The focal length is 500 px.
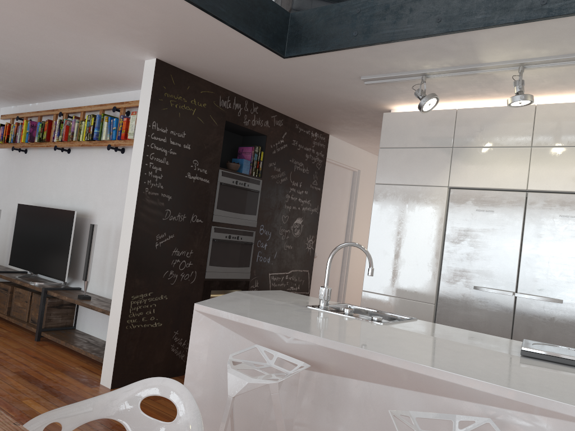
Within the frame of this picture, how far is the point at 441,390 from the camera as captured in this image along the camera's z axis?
6.16 feet

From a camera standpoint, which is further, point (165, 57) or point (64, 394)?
point (165, 57)

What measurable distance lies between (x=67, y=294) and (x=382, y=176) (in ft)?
10.1

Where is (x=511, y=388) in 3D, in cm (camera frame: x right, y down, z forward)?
(76, 59, 170)

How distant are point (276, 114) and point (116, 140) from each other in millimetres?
1552

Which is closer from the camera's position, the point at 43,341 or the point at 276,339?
the point at 276,339

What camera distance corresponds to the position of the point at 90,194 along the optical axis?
16.8 feet

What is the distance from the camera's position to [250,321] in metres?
2.43

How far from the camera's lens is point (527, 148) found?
3547 millimetres

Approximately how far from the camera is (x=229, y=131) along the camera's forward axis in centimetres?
490

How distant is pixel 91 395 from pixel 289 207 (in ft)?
8.53

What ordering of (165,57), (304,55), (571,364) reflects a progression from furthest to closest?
(165,57) → (304,55) → (571,364)

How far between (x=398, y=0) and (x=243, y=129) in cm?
215

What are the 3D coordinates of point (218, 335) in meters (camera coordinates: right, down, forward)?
(-0.36, 0.62, 2.58)

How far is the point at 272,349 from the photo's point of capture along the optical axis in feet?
7.93

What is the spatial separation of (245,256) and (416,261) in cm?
163

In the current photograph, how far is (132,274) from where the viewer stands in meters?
3.76

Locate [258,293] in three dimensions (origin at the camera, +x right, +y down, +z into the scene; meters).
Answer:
(-0.18, 0.50, 3.17)

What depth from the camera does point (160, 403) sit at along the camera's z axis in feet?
11.6

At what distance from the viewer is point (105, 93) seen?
16.8 feet

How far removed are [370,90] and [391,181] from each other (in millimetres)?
777

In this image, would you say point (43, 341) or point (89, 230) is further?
point (89, 230)

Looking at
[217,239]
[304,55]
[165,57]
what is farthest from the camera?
[217,239]
